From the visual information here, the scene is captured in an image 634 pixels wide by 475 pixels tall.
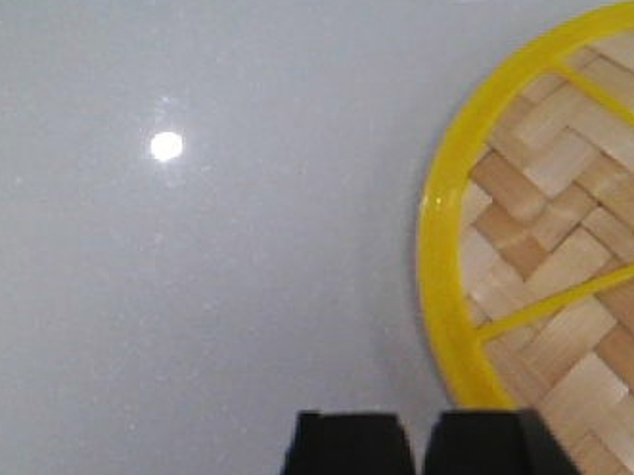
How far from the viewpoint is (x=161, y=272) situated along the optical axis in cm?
35.6

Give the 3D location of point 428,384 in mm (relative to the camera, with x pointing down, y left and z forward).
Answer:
(52, -39, 330)

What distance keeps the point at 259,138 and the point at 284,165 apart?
1.6 cm

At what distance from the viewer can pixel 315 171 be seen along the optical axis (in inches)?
14.48

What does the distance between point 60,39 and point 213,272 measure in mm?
126

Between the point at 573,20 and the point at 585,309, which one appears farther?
the point at 573,20

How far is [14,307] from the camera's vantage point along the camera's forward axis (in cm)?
35.7

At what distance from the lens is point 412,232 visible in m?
0.354

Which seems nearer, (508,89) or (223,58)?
(508,89)

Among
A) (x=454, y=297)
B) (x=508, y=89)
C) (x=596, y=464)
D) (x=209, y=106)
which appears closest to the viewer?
(x=596, y=464)

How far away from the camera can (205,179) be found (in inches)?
14.59

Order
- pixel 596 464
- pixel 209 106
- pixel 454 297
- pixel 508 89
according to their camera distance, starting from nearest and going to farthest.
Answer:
pixel 596 464 → pixel 454 297 → pixel 508 89 → pixel 209 106

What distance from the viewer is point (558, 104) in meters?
0.341

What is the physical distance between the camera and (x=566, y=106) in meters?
0.340

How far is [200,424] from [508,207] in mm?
131

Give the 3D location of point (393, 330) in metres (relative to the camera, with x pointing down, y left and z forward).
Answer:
(0.034, -0.028, 0.339)

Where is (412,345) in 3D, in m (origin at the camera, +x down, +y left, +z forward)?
(0.039, -0.034, 0.336)

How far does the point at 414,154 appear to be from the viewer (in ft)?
1.204

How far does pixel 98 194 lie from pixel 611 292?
19.6cm

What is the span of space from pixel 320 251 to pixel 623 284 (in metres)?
0.112

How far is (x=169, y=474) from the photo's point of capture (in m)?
0.327

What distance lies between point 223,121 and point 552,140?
131mm

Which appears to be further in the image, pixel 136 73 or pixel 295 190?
pixel 136 73
